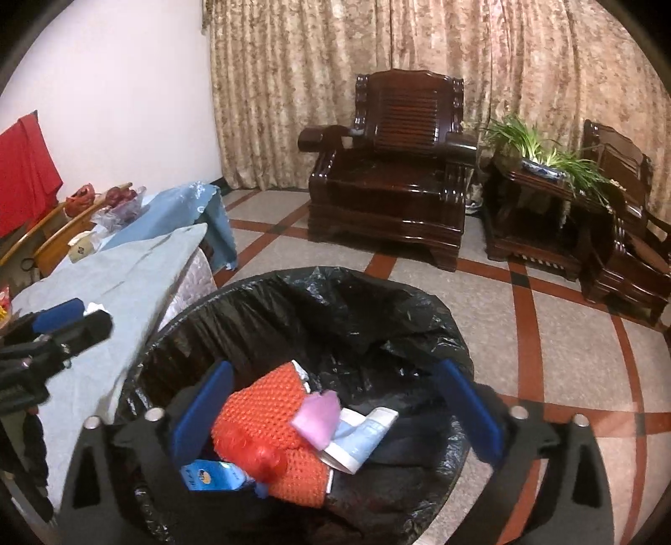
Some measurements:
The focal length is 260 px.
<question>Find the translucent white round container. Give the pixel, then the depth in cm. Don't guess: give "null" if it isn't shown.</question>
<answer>null</answer>
<question>So how far is the point at (184, 164) from the point at (209, 352)? Report lengths in cm. Reply in plain English.</question>
<answer>The distance is about 237.8cm.</answer>
<question>Where in the image can you see a white tube? Don't guess: give "null" if it isn't shown.</question>
<answer>(365, 436)</answer>
<question>Given 100cm, is the point at (218, 153) nearer the camera than that?</question>
<answer>No</answer>
